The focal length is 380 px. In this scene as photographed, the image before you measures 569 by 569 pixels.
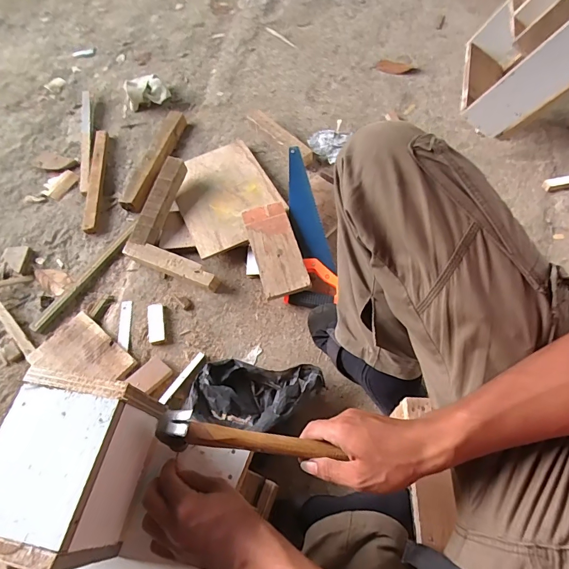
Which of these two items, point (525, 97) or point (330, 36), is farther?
point (330, 36)

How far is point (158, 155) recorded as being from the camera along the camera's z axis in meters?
1.016

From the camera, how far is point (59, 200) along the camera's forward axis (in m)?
1.048

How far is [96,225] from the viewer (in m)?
0.972

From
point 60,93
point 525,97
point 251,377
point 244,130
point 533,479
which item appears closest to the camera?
point 533,479

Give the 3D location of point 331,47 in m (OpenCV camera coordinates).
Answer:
(0.160, -0.804, 1.290)

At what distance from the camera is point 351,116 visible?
1120mm

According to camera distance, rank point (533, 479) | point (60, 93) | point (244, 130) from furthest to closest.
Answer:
point (60, 93) > point (244, 130) > point (533, 479)

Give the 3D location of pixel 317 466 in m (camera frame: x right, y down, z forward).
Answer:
(0.034, 0.186, 0.389)

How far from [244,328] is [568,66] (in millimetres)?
867

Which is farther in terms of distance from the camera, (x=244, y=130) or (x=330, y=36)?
(x=330, y=36)

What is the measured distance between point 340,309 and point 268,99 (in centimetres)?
83.2

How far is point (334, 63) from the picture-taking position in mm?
1241

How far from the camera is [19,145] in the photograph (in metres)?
1.145

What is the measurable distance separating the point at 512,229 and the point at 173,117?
0.991m

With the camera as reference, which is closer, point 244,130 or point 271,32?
point 244,130

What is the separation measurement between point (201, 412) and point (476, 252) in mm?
519

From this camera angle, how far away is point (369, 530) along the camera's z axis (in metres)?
0.503

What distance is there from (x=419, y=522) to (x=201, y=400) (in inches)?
15.56

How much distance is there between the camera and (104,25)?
1.429 meters

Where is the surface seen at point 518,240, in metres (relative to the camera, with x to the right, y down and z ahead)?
(0.231, -0.044, 0.376)

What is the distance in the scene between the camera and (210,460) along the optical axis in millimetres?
442

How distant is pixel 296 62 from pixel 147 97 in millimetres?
498
